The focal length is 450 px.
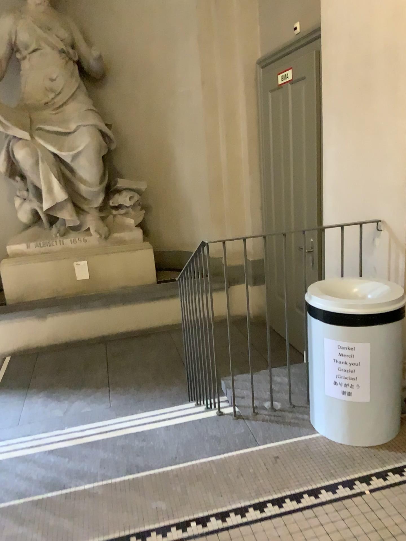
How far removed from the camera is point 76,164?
4.57 metres

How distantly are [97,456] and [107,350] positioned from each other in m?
2.48

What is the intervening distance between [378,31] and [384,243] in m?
1.04

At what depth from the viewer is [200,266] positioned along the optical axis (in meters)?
2.51

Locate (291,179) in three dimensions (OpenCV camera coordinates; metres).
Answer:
(0.77, -0.78, 3.96)

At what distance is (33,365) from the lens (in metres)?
4.48

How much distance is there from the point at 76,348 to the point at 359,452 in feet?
11.1

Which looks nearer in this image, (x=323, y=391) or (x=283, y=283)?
(x=323, y=391)

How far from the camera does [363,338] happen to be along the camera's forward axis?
2.03 meters

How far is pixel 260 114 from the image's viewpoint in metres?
4.46

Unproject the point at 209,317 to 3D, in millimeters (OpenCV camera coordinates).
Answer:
(30, 258, 2416)

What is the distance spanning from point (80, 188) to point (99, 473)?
10.8ft

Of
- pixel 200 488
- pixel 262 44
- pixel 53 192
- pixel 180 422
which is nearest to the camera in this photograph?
pixel 200 488

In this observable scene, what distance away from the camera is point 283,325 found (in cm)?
449

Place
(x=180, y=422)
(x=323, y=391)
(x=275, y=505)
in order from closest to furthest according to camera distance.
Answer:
1. (x=275, y=505)
2. (x=323, y=391)
3. (x=180, y=422)

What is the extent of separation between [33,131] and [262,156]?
7.45 ft

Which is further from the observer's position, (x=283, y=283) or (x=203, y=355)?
(x=283, y=283)

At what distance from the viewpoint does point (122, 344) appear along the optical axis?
479 cm

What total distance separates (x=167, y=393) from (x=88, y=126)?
2786 millimetres

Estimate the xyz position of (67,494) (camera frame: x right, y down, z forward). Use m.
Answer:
(-0.60, 1.00, 2.00)

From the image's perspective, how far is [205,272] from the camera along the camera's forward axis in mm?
2422

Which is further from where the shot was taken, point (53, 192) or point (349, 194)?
point (53, 192)

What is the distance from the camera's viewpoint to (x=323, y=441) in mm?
2227
